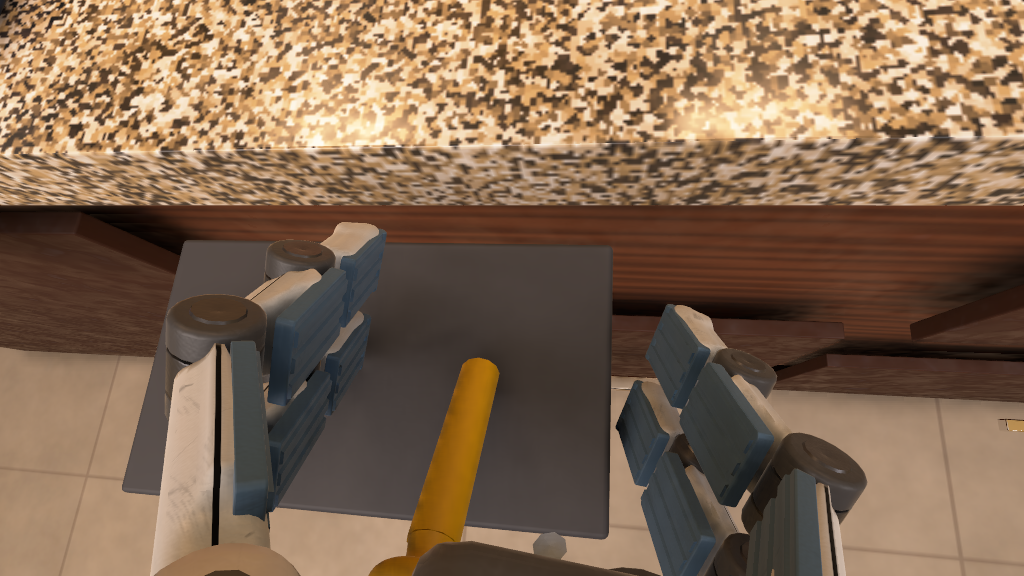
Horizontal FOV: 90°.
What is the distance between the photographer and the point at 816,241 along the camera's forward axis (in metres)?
0.397

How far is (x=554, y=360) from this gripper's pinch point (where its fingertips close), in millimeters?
20

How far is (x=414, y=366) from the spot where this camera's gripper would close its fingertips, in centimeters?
3.7

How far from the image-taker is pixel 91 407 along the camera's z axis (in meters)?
1.237

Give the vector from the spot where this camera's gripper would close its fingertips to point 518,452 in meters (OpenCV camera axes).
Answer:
(0.003, 0.030, 0.007)

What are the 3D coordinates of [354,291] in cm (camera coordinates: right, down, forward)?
(-3.9, 0.1, 12.7)

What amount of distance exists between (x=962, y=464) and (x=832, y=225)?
3.009 ft

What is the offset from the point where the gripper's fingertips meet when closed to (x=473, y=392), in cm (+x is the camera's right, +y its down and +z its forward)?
(-1.0, 0.9, -0.4)

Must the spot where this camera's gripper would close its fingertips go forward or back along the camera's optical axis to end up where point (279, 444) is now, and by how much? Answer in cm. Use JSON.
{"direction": "back", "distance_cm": 4.6}

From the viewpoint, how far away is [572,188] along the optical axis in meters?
0.253

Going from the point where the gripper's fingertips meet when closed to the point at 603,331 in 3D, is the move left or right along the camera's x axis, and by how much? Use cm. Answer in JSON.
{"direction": "right", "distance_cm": 3.0}

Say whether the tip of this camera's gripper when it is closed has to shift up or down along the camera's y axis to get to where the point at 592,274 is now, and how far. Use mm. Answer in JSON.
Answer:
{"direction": "up", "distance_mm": 25}

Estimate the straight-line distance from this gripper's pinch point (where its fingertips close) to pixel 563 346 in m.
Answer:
0.022

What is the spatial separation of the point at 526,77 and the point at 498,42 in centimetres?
2.4

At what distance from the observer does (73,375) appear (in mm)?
1268

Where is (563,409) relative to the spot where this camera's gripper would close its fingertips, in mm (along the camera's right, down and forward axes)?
(17, 17, 9)

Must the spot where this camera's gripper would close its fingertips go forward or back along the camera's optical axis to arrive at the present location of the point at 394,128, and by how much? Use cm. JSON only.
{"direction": "forward", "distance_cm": 8.2}

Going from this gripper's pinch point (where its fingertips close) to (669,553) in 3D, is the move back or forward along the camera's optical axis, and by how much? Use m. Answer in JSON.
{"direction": "back", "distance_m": 0.027}

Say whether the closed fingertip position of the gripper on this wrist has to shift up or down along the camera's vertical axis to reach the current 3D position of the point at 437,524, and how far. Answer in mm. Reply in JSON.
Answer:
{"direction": "down", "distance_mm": 31}

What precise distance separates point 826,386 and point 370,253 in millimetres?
984
